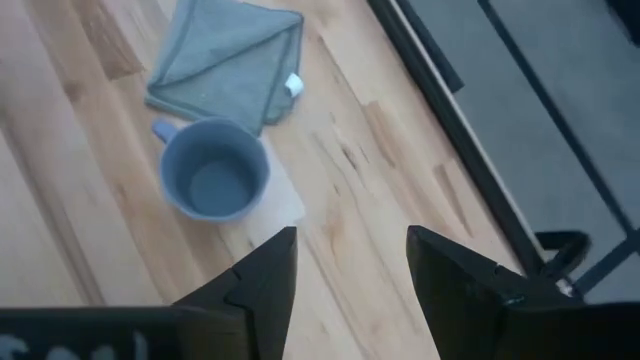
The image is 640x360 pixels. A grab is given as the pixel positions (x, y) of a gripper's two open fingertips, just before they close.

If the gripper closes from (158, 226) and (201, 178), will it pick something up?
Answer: Yes

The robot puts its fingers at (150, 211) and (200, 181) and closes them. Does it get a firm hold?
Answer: Yes

